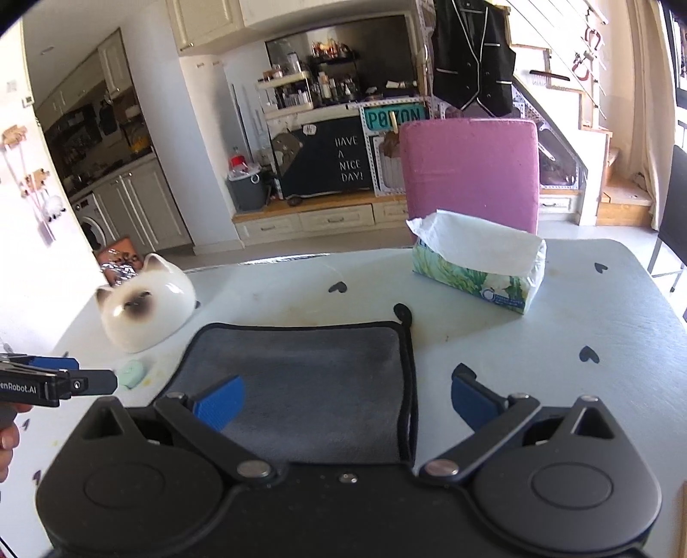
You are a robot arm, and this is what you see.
How far is the surface at (115, 358) from where the picture was taken? Round it.
42 cm

How far is the surface at (499, 78) from where the picture was taken? Round it.
122 cm

How far is the surface at (150, 62) from where the picture was taken? Round it.
130 cm

How far is the surface at (563, 416) from where the picture was taken? Round it.
7 cm

How far is the surface at (313, 262) from where the picture was taken? Round it.
52 cm

How far is the surface at (358, 61) from where the picture was taken? Round it.
163 cm

